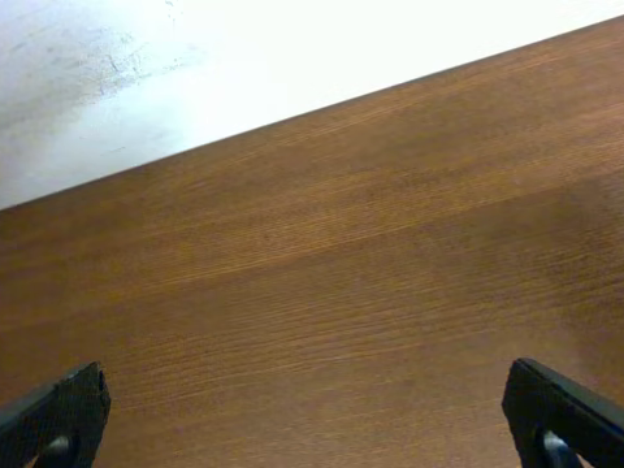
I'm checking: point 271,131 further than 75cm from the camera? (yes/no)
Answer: no
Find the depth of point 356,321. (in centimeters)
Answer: roughly 37.7cm
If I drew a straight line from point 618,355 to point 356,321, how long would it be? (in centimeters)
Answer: roughly 20.6cm
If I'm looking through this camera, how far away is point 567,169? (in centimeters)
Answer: roughly 37.4cm
